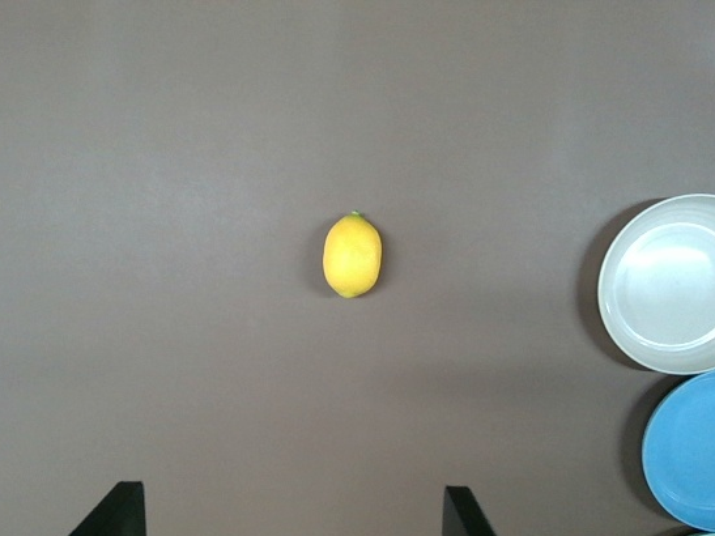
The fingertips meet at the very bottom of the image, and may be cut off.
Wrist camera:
**Question:** Give the depth of the lemon relative to the camera. Answer in cm. Digits only.
**Answer:** 52.9

**Question:** lateral offset of the lemon from the end effector's fingertips. Answer in cm. Digits only. Use signs: + is right.
**Answer:** 3.7

